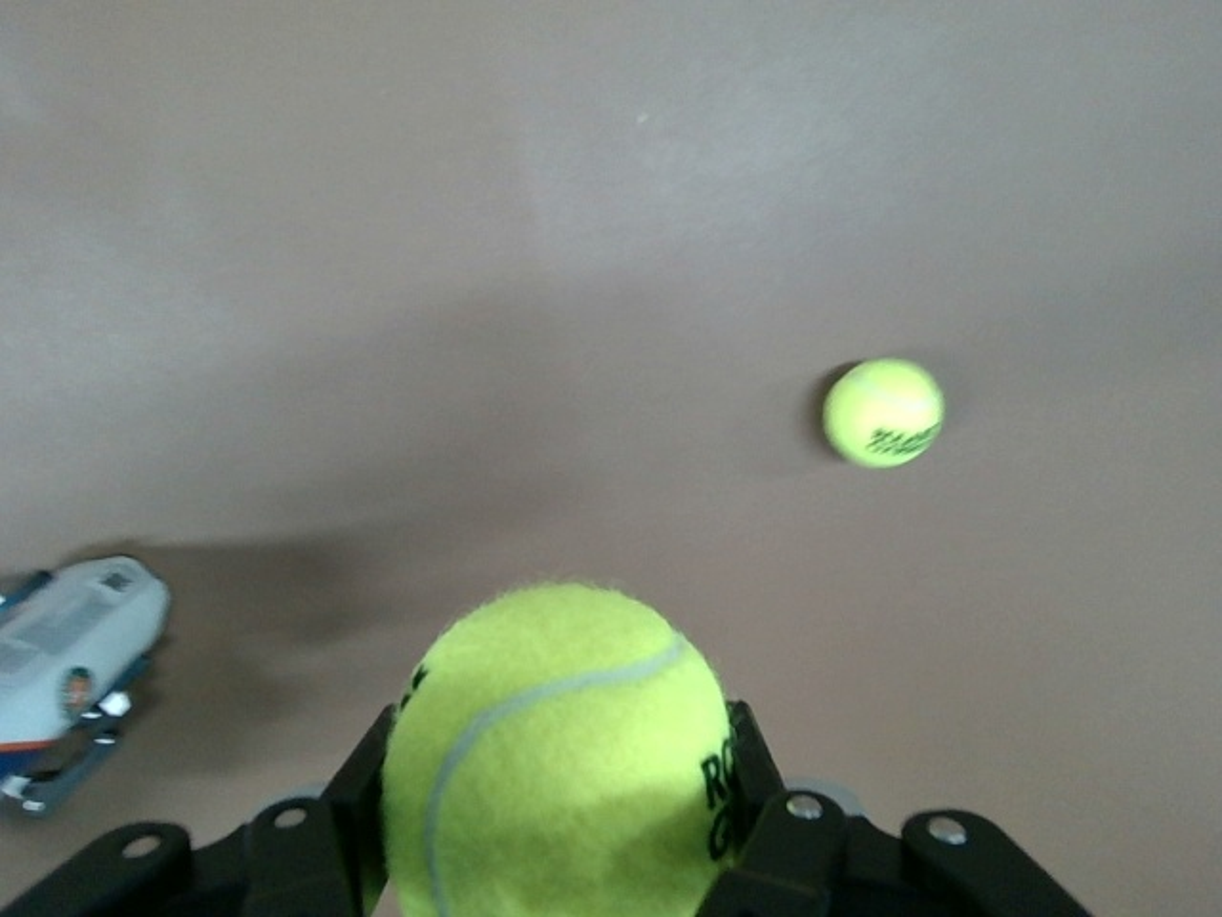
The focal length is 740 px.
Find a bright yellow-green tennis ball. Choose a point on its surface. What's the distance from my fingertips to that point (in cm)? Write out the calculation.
Where the fingertips would meet: at (566, 730), depth ~ 16.4 cm
Bright yellow-green tennis ball: at (884, 405), depth ~ 43.8 cm
Forward = object depth - fingertip depth = 43.8 - 16.4 = 27.4 cm
Right of the fingertips ~ 17.1 cm
Down from the fingertips ~ -9.3 cm
Distance = sqrt(forward**2 + right**2 + down**2) = sqrt(27.4**2 + 17.1**2 + (-9.3)**2) = 33.6 cm
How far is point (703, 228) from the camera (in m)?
0.462
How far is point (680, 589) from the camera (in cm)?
53.4
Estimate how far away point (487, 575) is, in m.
0.528
